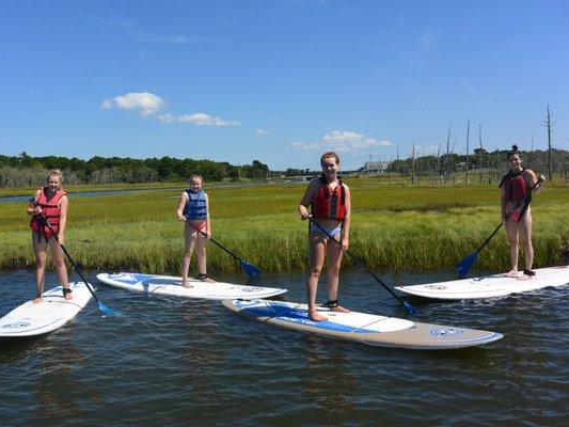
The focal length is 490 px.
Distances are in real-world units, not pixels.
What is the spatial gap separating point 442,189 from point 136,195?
3744 cm

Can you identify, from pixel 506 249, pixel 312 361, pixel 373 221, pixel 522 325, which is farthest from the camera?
pixel 373 221

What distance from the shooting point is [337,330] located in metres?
7.52

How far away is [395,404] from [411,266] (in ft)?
27.9

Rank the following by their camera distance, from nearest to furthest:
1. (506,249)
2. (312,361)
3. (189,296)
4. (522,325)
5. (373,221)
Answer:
(312,361) → (522,325) → (189,296) → (506,249) → (373,221)

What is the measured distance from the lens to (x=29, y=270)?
1456cm

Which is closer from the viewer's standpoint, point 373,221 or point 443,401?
point 443,401

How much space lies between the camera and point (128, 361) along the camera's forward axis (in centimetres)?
693

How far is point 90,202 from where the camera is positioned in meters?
48.4

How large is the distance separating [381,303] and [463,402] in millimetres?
4327

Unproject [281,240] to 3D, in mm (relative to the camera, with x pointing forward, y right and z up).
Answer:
(14875, -98, -826)

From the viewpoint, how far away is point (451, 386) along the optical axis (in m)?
5.88

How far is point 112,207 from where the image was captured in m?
39.0

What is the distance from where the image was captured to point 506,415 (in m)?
5.15

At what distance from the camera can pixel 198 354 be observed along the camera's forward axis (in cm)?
719

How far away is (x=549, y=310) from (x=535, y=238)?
6.05 metres

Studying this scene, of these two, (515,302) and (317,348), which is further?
(515,302)

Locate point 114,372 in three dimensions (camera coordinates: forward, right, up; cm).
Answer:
(655, -227, -212)

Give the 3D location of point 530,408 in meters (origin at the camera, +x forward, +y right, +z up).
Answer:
(5.29, 2.63, -2.09)

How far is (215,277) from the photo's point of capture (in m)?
13.3

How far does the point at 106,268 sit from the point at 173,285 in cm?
469

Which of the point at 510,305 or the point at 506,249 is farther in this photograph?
the point at 506,249

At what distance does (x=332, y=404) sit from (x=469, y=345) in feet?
7.74
